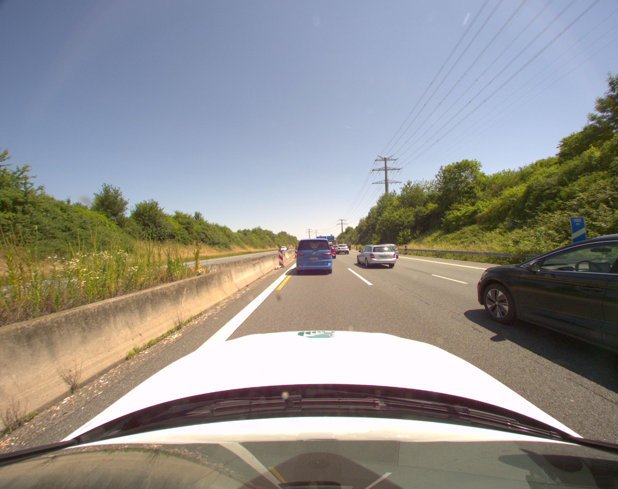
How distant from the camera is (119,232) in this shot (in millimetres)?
31242

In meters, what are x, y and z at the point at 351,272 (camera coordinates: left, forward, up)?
(-2.06, 12.59, -1.55)

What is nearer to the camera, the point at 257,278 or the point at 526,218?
the point at 257,278

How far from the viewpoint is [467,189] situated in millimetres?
33725

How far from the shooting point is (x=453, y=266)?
1463cm

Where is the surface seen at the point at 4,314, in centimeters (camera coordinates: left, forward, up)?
(329, 246, -75)

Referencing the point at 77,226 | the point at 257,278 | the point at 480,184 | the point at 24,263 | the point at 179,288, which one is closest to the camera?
the point at 24,263

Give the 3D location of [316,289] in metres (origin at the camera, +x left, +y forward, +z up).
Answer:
(-0.10, 7.78, -1.56)

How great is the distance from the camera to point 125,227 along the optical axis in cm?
3415

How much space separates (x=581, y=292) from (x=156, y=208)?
1914 inches

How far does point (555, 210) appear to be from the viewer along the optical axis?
1734 centimetres

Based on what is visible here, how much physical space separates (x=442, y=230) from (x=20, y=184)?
4999 centimetres

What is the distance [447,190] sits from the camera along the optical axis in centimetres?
3587

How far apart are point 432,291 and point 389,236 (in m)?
41.5

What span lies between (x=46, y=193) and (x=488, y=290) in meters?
44.1

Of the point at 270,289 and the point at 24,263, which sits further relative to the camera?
the point at 270,289

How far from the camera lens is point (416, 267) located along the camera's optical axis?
14.5 metres

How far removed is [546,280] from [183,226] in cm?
5592

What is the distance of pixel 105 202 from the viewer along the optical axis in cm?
3262

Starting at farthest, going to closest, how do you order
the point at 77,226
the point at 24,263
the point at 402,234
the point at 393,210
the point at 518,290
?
the point at 393,210, the point at 402,234, the point at 77,226, the point at 518,290, the point at 24,263

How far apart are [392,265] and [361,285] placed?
6975 millimetres

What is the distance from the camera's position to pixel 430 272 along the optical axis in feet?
39.0

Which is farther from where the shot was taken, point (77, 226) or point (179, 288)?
point (77, 226)
